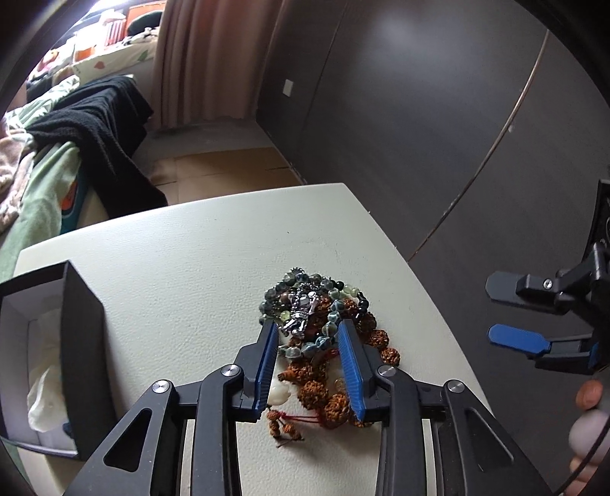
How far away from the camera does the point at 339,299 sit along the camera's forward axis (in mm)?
162

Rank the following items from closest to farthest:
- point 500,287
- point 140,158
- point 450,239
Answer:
point 500,287, point 450,239, point 140,158

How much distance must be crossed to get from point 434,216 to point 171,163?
1.144m

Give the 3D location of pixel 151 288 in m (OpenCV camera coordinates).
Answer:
(-0.122, 0.018, 0.155)

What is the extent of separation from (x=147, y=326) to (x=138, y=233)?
96mm

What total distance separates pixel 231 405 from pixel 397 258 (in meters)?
0.217

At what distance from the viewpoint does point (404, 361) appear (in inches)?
6.69

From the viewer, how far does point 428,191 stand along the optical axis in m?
0.522

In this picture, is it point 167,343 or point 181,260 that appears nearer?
point 167,343

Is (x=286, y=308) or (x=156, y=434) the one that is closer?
(x=156, y=434)

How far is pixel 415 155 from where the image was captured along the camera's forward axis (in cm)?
52.4

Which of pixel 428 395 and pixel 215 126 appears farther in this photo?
pixel 215 126

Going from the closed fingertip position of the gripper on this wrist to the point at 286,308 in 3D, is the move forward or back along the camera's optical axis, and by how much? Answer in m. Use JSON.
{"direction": "forward", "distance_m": 0.032}

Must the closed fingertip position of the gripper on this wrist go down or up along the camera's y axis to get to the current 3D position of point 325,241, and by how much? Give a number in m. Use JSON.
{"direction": "up", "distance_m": 0.058}

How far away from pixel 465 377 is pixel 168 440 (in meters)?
0.233

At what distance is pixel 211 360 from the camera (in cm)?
13.9

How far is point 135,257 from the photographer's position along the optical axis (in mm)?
165

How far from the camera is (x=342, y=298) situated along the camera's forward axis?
0.166m

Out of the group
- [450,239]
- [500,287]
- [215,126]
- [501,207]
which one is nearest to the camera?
[500,287]

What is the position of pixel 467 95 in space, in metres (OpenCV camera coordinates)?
(0.367, -0.388, 0.330)

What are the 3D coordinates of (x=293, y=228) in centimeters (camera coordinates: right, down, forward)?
(-1.3, -3.6, 22.7)

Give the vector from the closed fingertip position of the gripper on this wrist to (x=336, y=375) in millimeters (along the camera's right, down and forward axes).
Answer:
(21, 43, 22)

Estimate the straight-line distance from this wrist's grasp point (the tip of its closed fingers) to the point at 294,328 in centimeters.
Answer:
1.8

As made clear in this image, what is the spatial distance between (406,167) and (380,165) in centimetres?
9.9

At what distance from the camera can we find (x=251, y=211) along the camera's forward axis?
22.8 centimetres

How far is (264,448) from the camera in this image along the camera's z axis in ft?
0.369

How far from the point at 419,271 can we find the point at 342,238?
46.9cm
